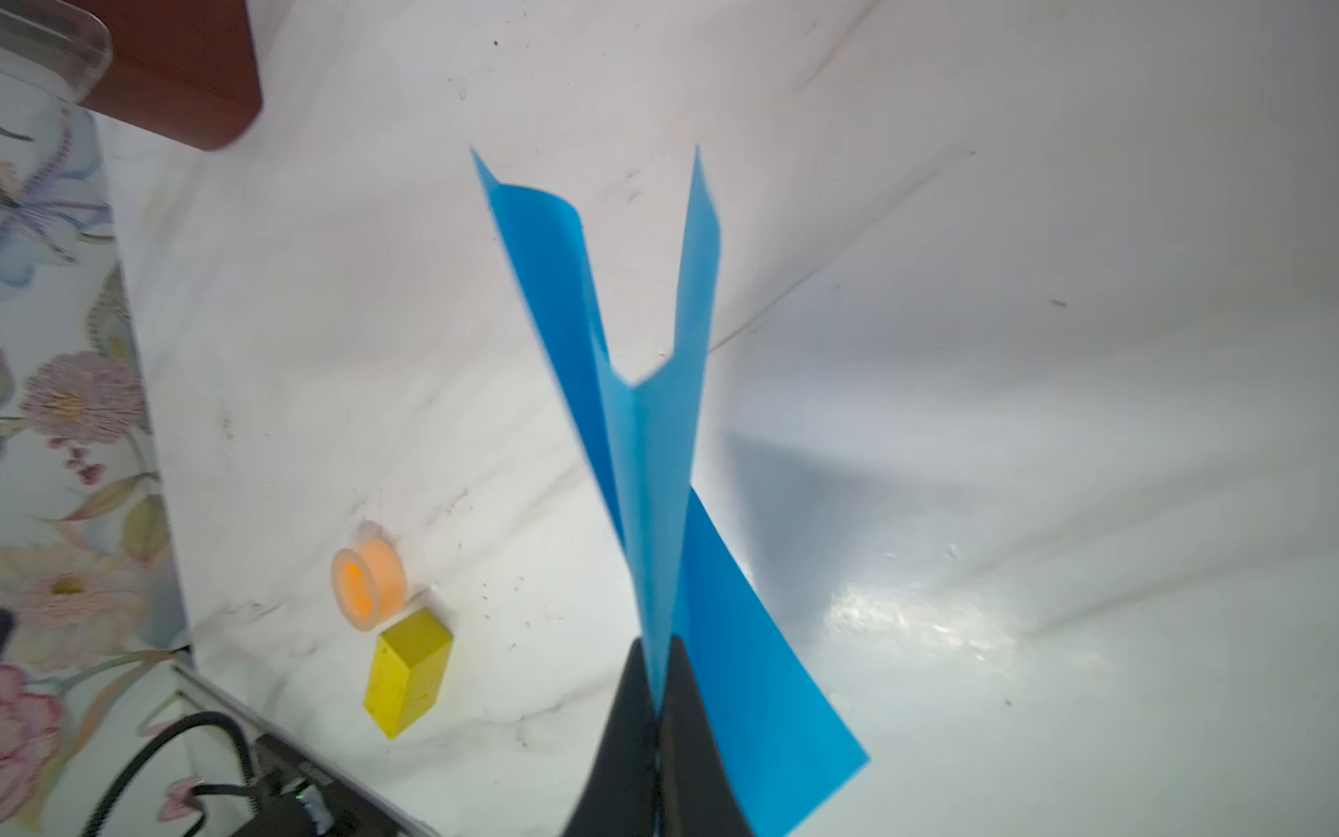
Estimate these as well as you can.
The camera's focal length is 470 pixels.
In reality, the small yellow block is 3.9 cm wide.
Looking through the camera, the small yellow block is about 26.3 cm away.
